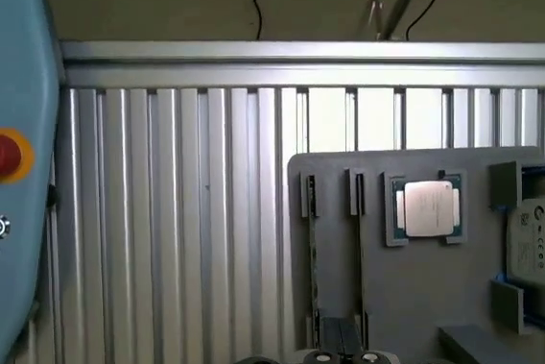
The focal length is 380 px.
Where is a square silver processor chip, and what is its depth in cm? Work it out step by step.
Position in the image: (429, 206)
Edge pixels: (404, 208), (459, 208)
Size in the image = 459 - 404 = 55 px
Real size ≈ 4.4 cm
Distance from the camera = focal length * real size / size in the image = 380 * 4.4 / 55 = 30.4 cm
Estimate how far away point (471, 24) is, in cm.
113.9
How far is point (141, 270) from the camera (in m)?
0.308
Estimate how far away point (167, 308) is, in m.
0.309
